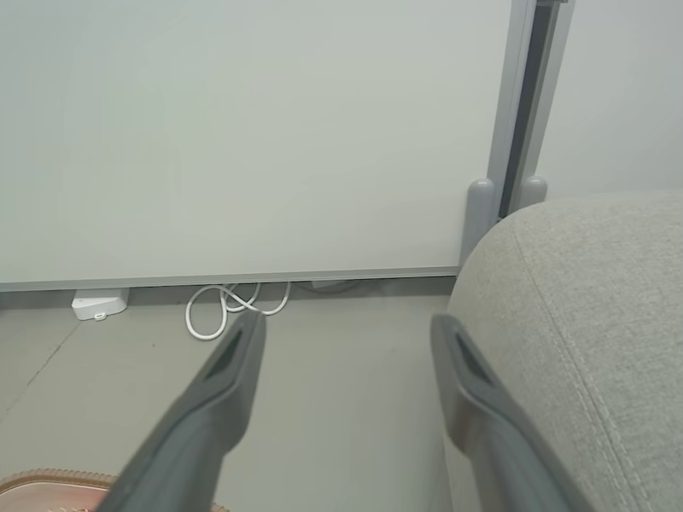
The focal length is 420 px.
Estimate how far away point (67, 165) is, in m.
0.622
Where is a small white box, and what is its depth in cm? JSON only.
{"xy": [98, 304], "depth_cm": 79.0}
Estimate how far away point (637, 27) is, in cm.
49.6
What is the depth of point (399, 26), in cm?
50.6
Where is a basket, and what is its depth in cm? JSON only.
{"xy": [41, 493], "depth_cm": 38.3}
